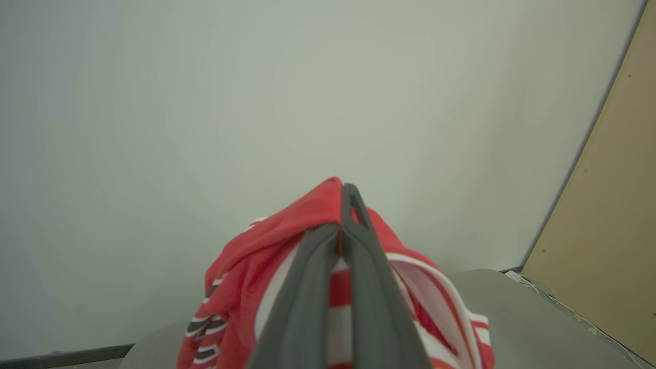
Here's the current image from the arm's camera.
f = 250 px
The actual distance between the surface at (46, 183) and the surface at (468, 103) is close to 105 cm.
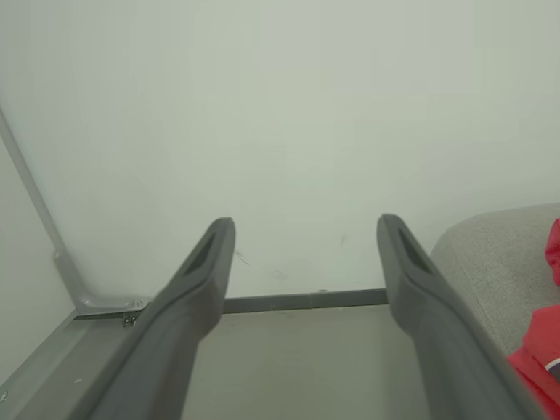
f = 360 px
The actual distance between the surface at (46, 352) and the surface at (174, 12) is close to 87 cm.
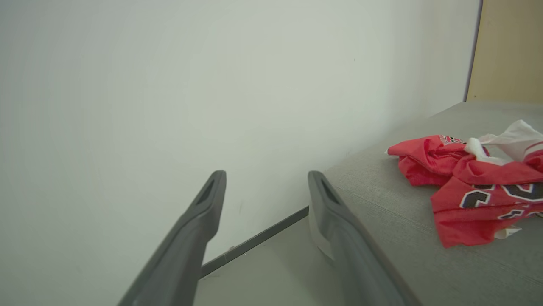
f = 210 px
The actual distance between the surface at (448, 77) and the clothing at (466, 191) is close to 145 cm.
